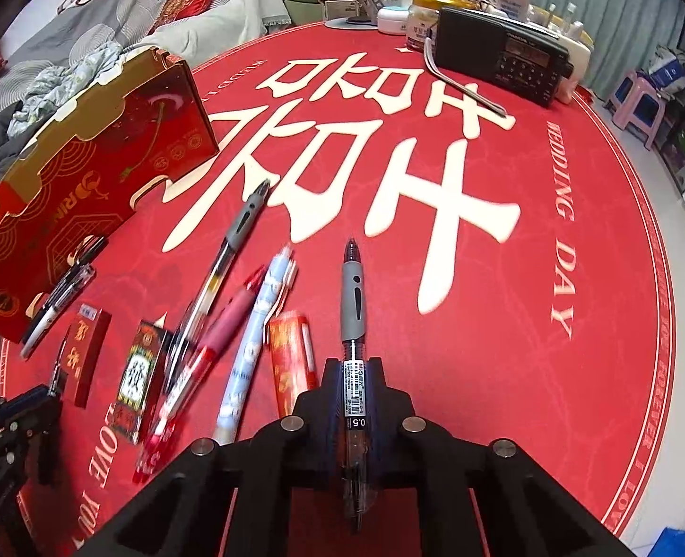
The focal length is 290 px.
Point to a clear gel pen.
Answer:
(353, 300)

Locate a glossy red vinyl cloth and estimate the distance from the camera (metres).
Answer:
[563,395], 0.110 metres

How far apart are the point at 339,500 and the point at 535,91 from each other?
409 millimetres

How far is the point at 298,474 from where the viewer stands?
0.200 feet

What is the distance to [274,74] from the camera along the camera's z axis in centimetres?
28.4

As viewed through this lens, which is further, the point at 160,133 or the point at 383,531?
the point at 160,133

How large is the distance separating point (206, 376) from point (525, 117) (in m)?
0.352

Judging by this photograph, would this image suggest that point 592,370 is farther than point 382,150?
No

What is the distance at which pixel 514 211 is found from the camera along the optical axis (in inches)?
6.50

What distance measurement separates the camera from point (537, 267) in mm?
145

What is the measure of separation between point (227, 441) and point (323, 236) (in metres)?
0.116

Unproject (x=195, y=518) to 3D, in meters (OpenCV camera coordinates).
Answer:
(-0.031, 0.049, 0.039)

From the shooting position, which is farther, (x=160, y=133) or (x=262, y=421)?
(x=160, y=133)

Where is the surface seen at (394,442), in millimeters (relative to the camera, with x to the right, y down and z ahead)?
(14, 44, 69)

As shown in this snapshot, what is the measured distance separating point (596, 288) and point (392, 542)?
18.8 centimetres

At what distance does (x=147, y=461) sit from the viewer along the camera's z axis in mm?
99

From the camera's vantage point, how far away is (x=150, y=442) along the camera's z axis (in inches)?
4.08

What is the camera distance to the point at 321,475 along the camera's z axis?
61 mm

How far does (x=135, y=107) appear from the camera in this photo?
0.431 ft
